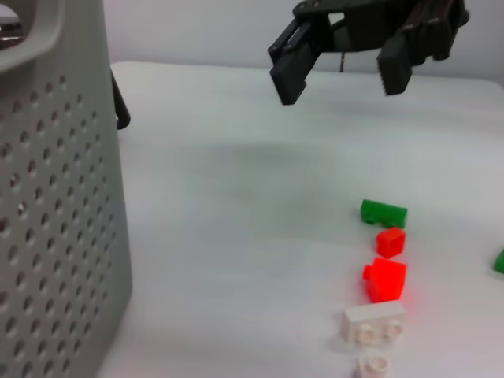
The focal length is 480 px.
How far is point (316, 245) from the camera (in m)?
0.33
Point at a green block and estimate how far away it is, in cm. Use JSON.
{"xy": [389, 216], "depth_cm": 34.3}
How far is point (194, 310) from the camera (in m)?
0.27
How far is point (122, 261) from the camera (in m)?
0.24
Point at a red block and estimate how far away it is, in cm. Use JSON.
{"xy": [386, 276], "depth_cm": 28.1}
